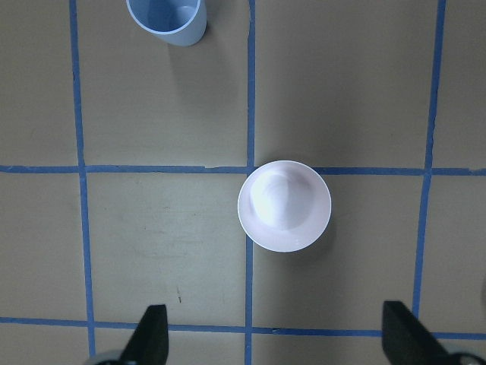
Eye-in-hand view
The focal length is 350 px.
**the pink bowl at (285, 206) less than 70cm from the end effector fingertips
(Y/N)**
Y

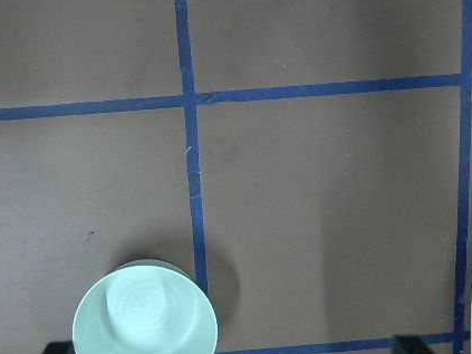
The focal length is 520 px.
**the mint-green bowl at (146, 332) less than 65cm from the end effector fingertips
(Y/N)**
Y

